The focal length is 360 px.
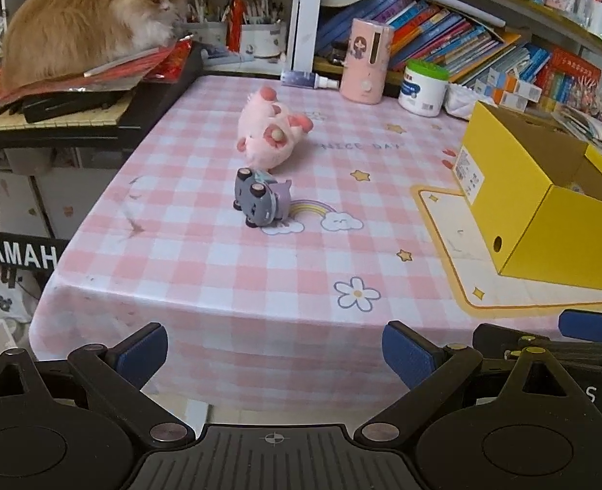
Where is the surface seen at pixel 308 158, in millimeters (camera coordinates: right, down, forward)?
(11, -112, 466)

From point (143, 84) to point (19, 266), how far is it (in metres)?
0.66

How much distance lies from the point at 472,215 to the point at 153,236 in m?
0.38

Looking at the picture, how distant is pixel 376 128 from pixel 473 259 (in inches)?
12.18

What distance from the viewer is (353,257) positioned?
338 mm

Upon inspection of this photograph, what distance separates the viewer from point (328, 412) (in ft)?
1.14

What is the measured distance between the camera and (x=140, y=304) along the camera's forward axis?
0.891 ft

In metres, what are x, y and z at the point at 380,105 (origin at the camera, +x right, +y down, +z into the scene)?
(0.163, -0.277, 0.678)

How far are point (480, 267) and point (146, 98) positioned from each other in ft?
1.78

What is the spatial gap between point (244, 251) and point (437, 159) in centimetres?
36.1

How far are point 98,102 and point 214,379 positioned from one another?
1.532ft

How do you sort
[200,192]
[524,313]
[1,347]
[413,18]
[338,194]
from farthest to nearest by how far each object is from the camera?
1. [1,347]
2. [413,18]
3. [338,194]
4. [200,192]
5. [524,313]

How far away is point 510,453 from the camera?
0.163 ft

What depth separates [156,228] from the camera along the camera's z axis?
1.082 ft

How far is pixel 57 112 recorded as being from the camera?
0.46 meters

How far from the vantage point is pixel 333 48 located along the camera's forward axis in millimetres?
737

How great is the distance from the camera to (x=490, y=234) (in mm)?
377

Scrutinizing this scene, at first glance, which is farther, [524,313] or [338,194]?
[338,194]

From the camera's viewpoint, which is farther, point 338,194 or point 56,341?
point 338,194

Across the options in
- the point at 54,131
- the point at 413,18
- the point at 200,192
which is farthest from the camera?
the point at 413,18

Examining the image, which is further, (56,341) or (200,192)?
(200,192)

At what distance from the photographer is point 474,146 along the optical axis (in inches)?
16.98

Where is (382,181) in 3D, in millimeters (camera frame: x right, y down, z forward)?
(104, -80, 450)
